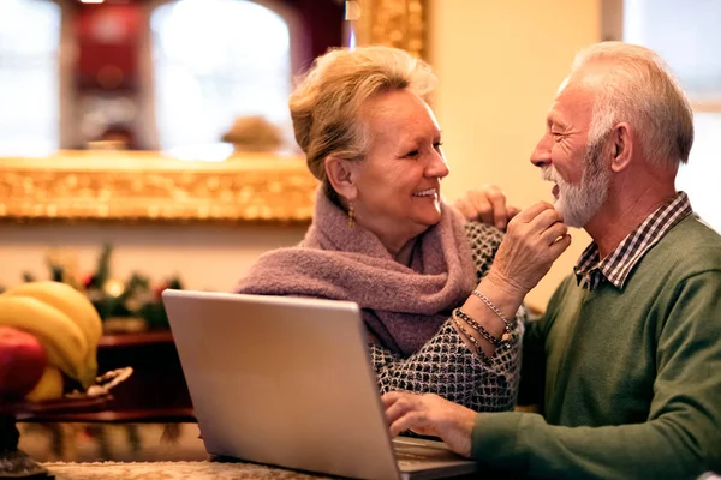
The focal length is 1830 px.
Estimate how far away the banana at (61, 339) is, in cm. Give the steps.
Opposite edges: (0, 293), (97, 367)
Real size ≈ 15.7 cm
Apparent size = √((97 - 0)² + (367 - 293)²) = 122 px
Distance from the camera = focal length × real size / apparent size = 1830 × 15.7 / 122 = 235.5 cm
